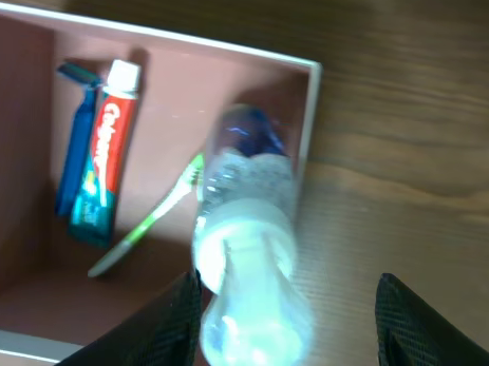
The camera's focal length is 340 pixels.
Quick one: is the toothpaste tube @ (92, 217) under 0.9 cm wide? Return a boolean.
False
What's the distance between the frosted cap @ (125, 71) and the toothpaste tube @ (92, 217) in centimeters?
11.4
Grasp planning: width of the frosted cap @ (125, 71) in centimeters?
2.0
